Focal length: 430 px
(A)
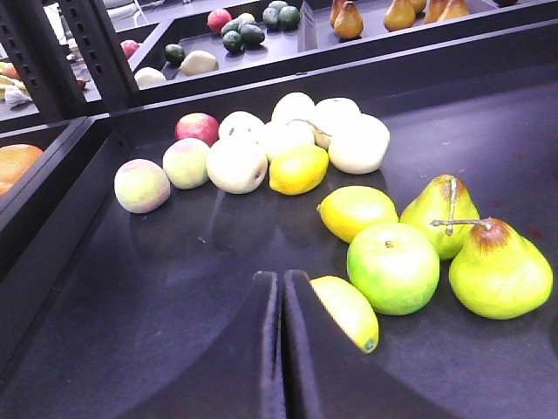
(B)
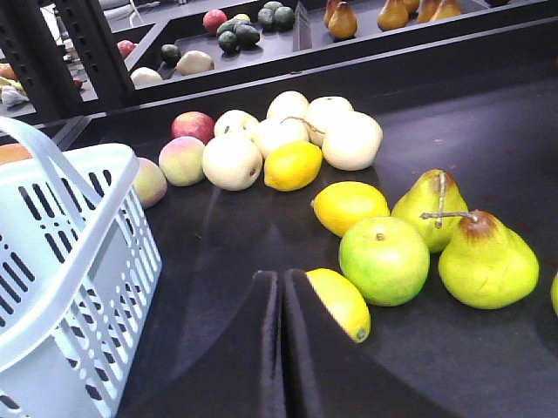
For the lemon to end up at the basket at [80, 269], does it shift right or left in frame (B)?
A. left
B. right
A
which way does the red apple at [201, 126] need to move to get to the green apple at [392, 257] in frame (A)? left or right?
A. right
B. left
A
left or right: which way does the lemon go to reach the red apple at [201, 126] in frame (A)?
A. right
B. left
B
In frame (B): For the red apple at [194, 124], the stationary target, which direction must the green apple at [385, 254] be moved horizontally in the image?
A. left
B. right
A
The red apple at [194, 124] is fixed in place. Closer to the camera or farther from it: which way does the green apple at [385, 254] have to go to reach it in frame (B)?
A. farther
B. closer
A
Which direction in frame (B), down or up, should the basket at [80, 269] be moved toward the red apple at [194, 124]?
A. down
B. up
B
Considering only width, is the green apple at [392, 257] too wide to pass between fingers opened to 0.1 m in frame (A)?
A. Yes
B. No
B
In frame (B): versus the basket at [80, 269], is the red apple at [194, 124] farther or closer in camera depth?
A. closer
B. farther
B
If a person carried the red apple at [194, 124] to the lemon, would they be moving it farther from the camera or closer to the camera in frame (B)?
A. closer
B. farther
A
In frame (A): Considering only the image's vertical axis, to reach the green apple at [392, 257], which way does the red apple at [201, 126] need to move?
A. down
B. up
A
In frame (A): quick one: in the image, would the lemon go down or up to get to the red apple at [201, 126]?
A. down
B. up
B
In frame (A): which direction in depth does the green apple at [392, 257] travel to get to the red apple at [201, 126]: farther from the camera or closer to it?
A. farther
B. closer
A
